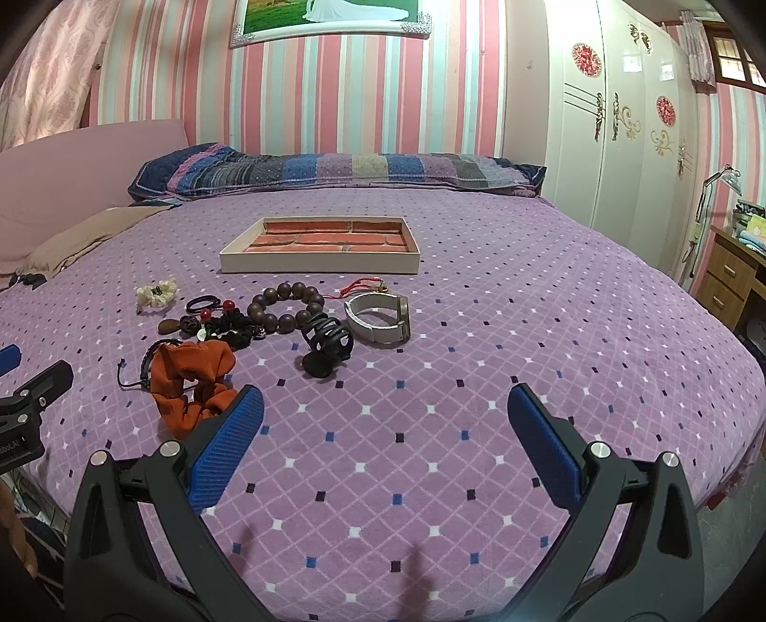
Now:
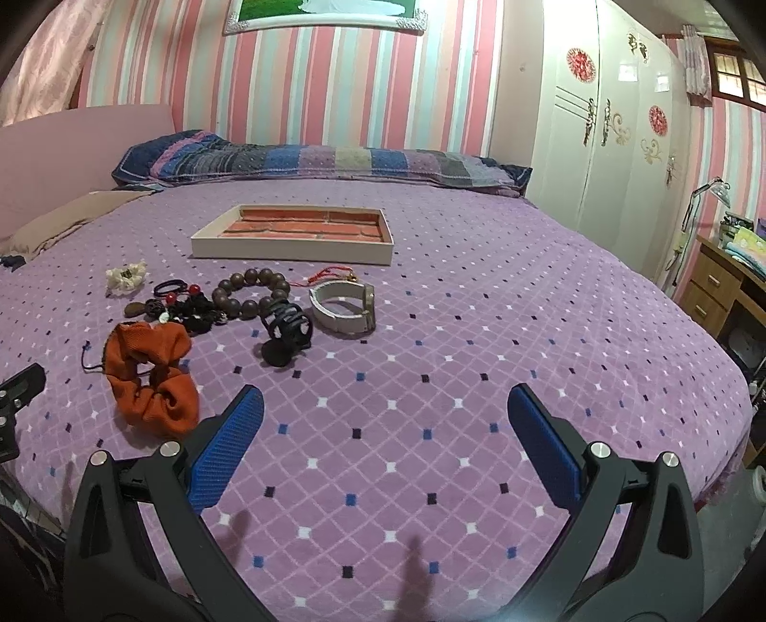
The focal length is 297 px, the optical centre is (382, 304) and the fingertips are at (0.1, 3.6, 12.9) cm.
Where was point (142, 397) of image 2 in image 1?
[190, 414]
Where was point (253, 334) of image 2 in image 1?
[293, 347]
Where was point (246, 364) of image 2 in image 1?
[289, 377]
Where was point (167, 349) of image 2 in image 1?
[214, 366]
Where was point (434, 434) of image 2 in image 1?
[471, 435]
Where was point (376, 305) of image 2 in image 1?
[410, 315]
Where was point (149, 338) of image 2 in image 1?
[196, 357]
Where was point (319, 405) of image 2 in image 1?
[363, 413]
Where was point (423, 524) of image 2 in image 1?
[464, 518]
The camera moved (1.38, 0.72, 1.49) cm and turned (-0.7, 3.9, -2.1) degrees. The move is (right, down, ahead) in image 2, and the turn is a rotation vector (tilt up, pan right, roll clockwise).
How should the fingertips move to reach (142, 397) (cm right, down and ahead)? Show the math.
In image 1: (190, 414)
Lens distortion: too large to triangulate
Depth by eye ≈ 14.8 cm
Right of the camera ≈ -16.7 cm
Down from the camera ≈ 6.5 cm
Offset = (right, down, depth) − fingertips = (-16.7, 6.5, 14.8) − (0.1, 3.6, 12.9) = (-16.8, 2.9, 1.9) cm
Would closing now pinch that exact spot? no
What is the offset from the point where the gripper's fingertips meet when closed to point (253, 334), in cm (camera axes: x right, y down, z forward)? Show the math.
In image 1: (293, 347)
Lens distortion: too large to triangulate
Depth by eye ≈ 26.6 cm
Right of the camera ≈ -12.4 cm
Down from the camera ≈ 2.9 cm
Offset = (right, down, depth) − fingertips = (-12.4, 2.9, 26.6) − (0.1, 3.6, 12.9) = (-12.5, -0.7, 13.7) cm
Would closing now pinch that exact spot? no
